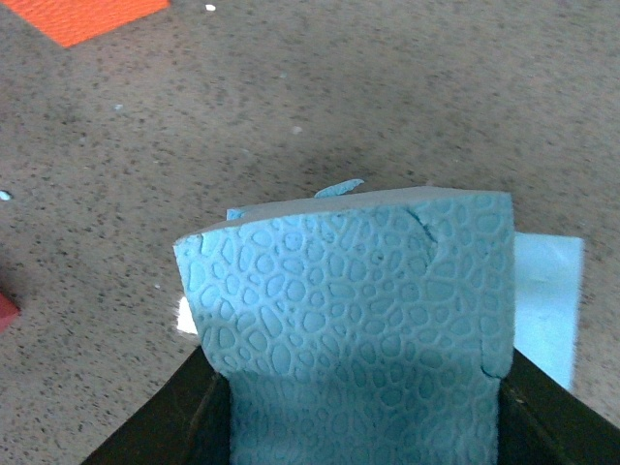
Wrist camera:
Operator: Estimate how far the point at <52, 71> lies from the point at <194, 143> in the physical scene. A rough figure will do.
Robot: ~8 cm
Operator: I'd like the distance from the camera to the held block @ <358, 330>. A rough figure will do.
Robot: ~7 cm
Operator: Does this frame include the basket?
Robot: no
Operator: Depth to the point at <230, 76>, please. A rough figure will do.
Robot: ~20 cm
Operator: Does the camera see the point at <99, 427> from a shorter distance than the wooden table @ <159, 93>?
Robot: not in frame
